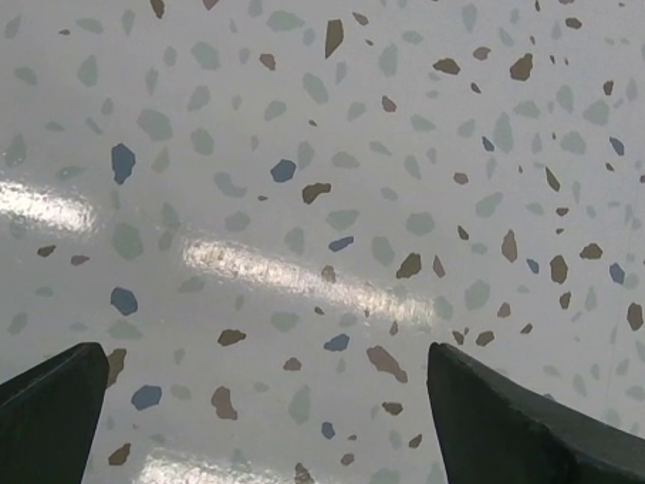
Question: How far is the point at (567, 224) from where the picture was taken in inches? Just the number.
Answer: 15.0

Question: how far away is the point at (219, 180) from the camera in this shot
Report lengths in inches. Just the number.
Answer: 12.1

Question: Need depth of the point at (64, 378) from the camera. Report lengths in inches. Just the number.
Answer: 4.6

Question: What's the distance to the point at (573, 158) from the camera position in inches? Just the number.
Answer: 15.3

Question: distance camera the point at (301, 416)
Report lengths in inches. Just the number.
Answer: 12.0

